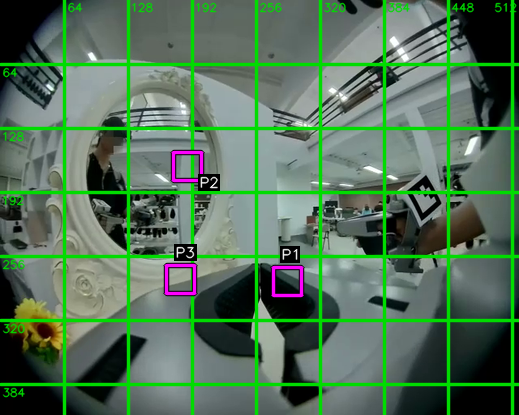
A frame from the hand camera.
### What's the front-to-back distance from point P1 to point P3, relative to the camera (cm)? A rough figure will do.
26 cm

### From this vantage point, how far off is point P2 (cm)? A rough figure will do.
247 cm

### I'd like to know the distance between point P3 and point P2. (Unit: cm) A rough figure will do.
279 cm

